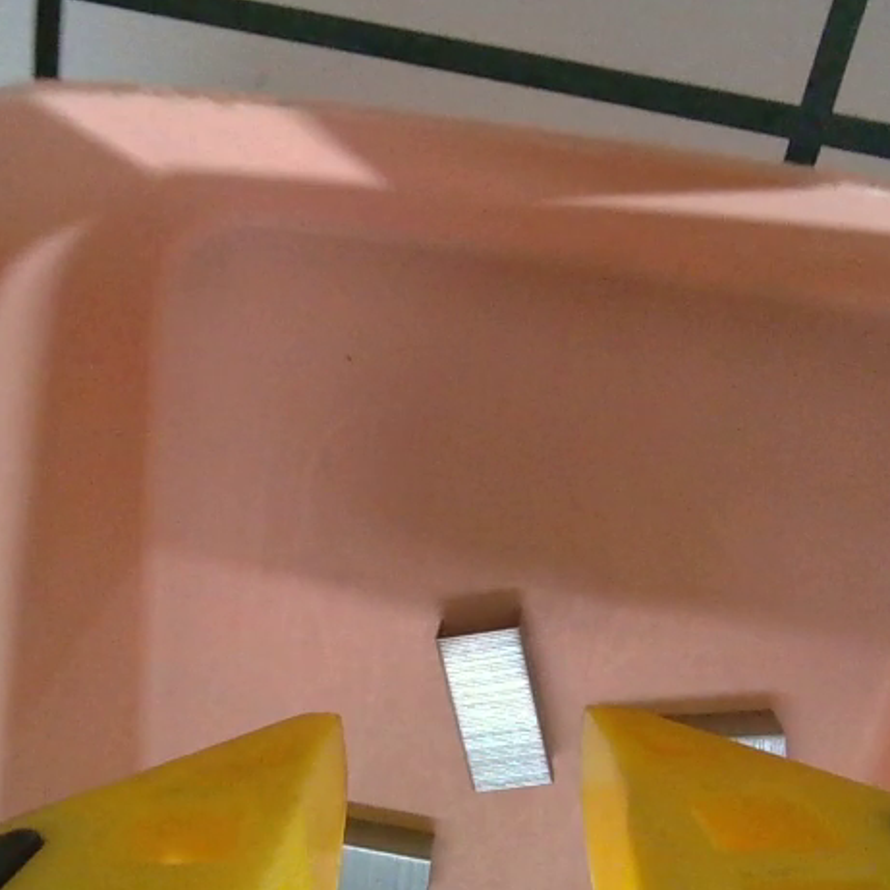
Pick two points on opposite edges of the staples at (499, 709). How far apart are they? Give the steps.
Physical span: about 1.2 cm
Edges: (455, 719), (532, 702)
Apparent span = sqrt((532 - 455)^2 + (719 - 702)^2) = 79 px
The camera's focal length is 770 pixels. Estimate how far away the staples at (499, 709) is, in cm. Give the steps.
Distance = focal length * physical span / apparent span = 770 * 1.2 / 79 = 11.7 cm
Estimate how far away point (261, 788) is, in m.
0.071
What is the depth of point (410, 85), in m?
0.098
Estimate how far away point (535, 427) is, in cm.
10.7
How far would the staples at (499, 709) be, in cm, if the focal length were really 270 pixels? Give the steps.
Distance = focal length * physical span / apparent span = 270 * 1.2 / 79 = 4.1 cm
